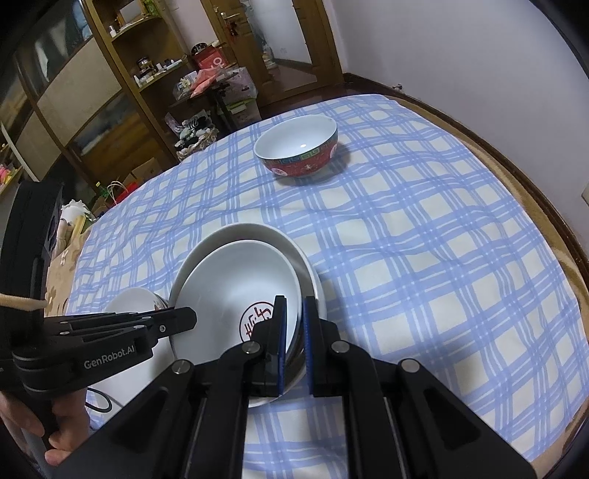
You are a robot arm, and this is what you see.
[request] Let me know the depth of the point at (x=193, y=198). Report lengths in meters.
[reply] 0.354 m or so.
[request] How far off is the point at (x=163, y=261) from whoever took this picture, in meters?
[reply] I'd estimate 0.274 m.
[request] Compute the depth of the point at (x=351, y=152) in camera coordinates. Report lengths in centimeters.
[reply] I'd estimate 29.3 cm.
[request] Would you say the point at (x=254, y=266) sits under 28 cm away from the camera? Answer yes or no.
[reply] yes
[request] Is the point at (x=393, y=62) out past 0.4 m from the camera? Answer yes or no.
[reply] yes
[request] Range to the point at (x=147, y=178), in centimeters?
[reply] Looks like 108.9 cm.
